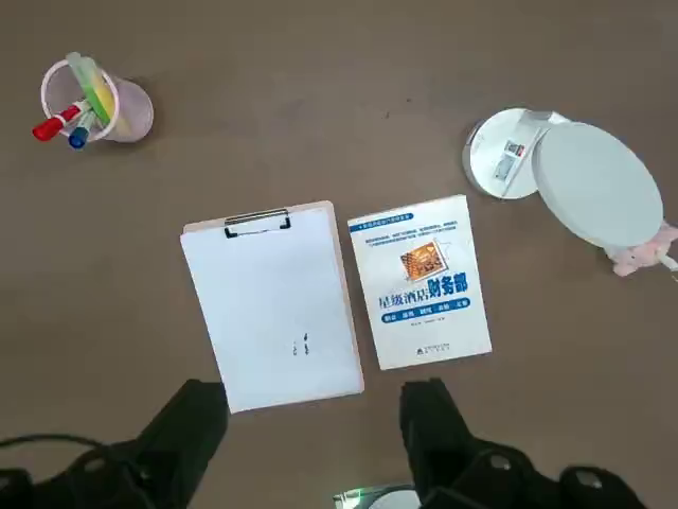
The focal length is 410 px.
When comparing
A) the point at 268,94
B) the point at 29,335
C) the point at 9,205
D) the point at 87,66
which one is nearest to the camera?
the point at 87,66

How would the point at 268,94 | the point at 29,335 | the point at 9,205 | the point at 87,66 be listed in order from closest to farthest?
the point at 87,66, the point at 268,94, the point at 9,205, the point at 29,335

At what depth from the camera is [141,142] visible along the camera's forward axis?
571mm

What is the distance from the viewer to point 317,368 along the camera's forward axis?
64.1cm

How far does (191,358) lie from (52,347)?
0.725ft

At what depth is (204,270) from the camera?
0.605 meters

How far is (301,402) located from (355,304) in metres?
0.187

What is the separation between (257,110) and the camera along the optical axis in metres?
0.560

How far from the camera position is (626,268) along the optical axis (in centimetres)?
55.7

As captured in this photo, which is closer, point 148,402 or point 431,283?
point 431,283

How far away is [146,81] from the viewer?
0.553 meters

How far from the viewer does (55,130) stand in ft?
1.499

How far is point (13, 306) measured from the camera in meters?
0.628

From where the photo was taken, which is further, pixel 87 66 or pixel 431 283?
pixel 431 283

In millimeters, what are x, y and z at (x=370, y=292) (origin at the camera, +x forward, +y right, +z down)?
(605, 41, 49)

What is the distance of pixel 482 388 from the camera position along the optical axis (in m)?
0.649

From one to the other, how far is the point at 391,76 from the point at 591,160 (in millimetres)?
306

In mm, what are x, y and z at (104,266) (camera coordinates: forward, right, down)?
(612, -358, 12)

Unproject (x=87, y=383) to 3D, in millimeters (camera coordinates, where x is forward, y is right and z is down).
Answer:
(655, -411, 201)

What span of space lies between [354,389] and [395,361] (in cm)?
8.2

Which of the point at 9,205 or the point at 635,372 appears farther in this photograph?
the point at 635,372

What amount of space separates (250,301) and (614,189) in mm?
474

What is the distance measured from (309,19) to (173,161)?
0.267 meters
